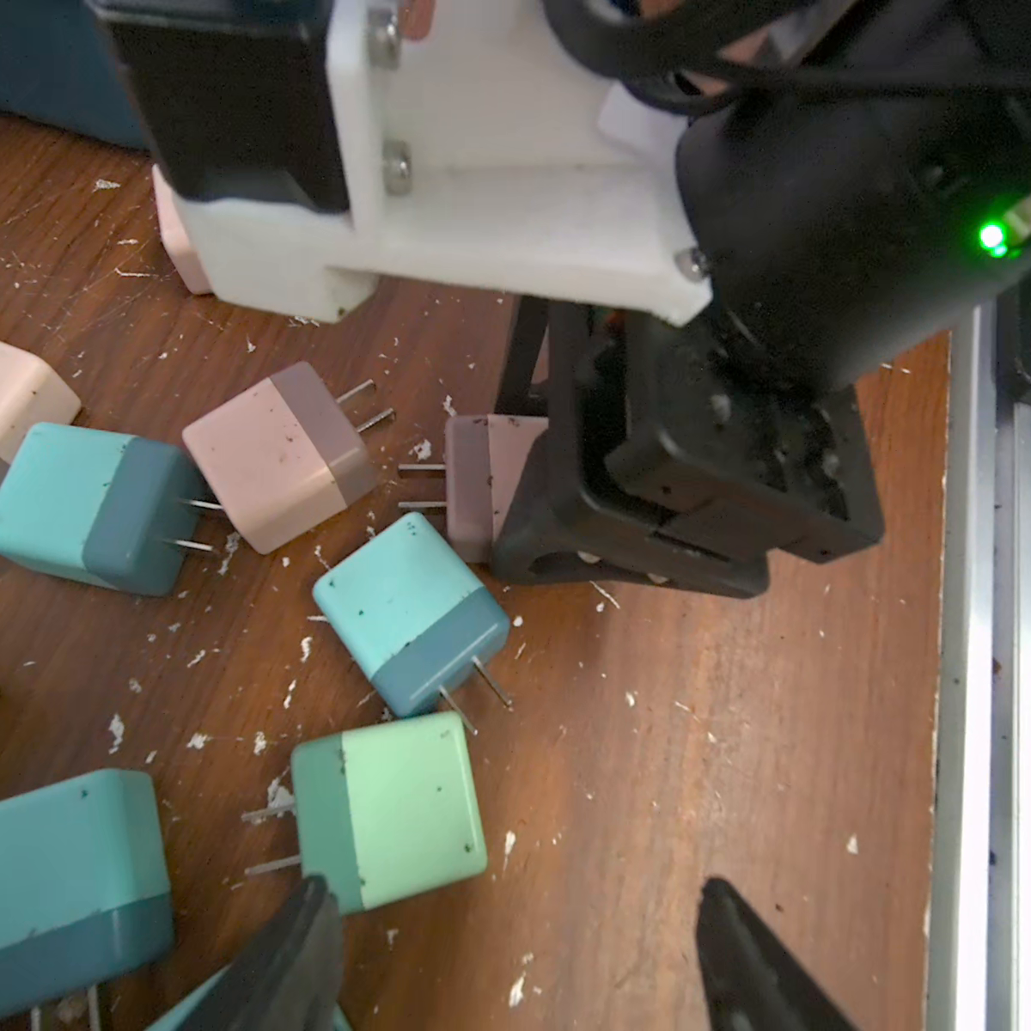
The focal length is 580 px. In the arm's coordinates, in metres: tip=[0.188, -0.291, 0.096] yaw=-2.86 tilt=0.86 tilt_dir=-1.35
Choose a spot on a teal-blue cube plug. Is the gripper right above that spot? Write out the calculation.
Teal-blue cube plug: pixel (91, 513)
Spot straight below the gripper: (493, 864)
Gap right in the picture ≈ -0.116 m
Gap up in the picture ≈ 0.085 m
Picture right, in the arm's axes = (cos(yaw), sin(yaw)) = (cos(-2.86), sin(-2.86)) = (-0.961, -0.278)
Picture up, in the arm's axes = (-sin(yaw), cos(yaw)) = (0.278, -0.961)
Move = gap right × picture right + gap up × picture up = -0.116 × (-0.961, -0.278) + 0.085 × (0.278, -0.961) = (0.135, -0.049) m
New position = tip + move = (0.188, -0.291) + (0.135, -0.049) = (0.323, -0.340) m
Length of the move = √(0.135² + (-0.049)²) = 0.144 m
Lined up (within 0.02 m)? 0.144 ≥ 0.02, so no
